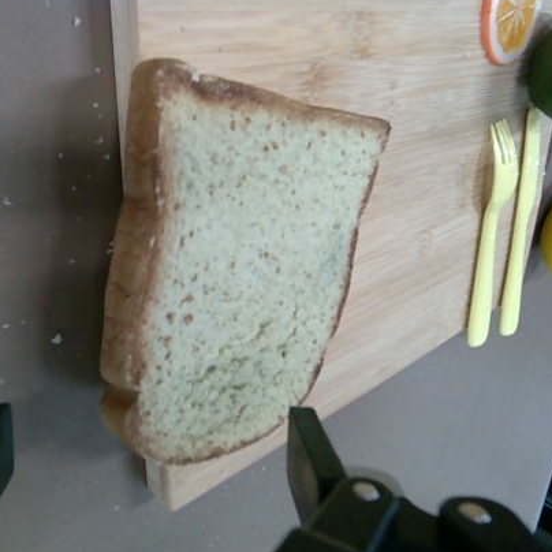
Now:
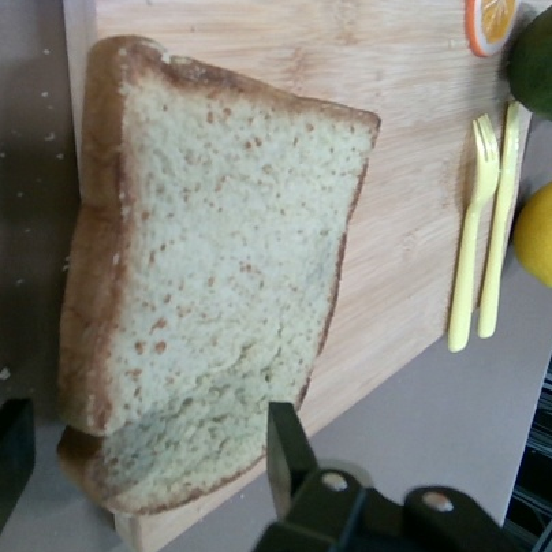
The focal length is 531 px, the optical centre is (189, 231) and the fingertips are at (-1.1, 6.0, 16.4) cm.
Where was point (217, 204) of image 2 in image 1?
[239, 198]
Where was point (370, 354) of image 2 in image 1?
[387, 343]
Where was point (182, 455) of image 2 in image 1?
[206, 416]
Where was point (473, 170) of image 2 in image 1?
[491, 172]
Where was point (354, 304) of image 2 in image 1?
[370, 294]
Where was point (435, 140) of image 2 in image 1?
[451, 143]
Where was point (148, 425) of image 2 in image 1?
[177, 386]
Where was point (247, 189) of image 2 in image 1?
[265, 186]
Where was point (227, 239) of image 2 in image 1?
[247, 229]
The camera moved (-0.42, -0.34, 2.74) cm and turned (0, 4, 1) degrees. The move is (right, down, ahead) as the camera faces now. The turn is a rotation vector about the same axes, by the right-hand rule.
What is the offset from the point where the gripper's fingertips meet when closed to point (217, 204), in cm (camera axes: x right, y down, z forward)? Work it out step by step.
Same point in image 1: (239, 198)
Lens distortion: small
Without the rotation = (239, 198) rotated by (0, -4, -1) degrees = (201, 198)
Shift in x = 201 - 217 = -16 px
Pixels from centre = 201 - 189 = 12 px
Depth = (focal length * move right - pixels from centre * move ahead) / shift = (531 * (-0.42) - 12 * 2.74) / (-16) = (-223.02 - 32.88) / (-16) = -255.9 / (-16) = 16.0 cm
Right of the camera = (x - centre x) * depth / focal length = (217 - 189) * 16.0 / 531 = 0.8 cm
Down from the camera = (y - centre y) * depth / focal length = (204 - 231) * 16.0 / 531 = -0.8 cm
Offset = (right, down, depth) - fingertips = (0.8, -0.8, 16.0) - (-1.1, 6.0, 16.4) = (1.9, -6.8, -0.4) cm
Between the fingers? no
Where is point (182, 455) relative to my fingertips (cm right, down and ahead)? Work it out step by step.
Same point in image 1: (206, 416)
Lens distortion: small
Without the rotation = (206, 416) rotated by (0, -4, -1) degrees = (172, 416)
Shift in y = 416 - 455 = -39 px
Pixels from centre = 416 - 231 = 185 px
Depth = (focal length * move down - pixels from centre * move ahead) / shift = (531 * (-0.34) - 185 * 2.74) / (-39) = (-180.54 - 506.9) / (-39) = -687.44 / (-39) = 17.6 cm
Right of the camera = (x - centre x) * depth / focal length = (182 - 189) * 17.6 / 531 = -0.2 cm
Down from the camera = (y - centre y) * depth / focal length = (455 - 231) * 17.6 / 531 = 7.4 cm
Offset = (right, down, depth) - fingertips = (-0.2, 7.4, 17.6) - (-1.1, 6.0, 16.4) = (0.9, 1.4, 1.2) cm
Between the fingers? maybe
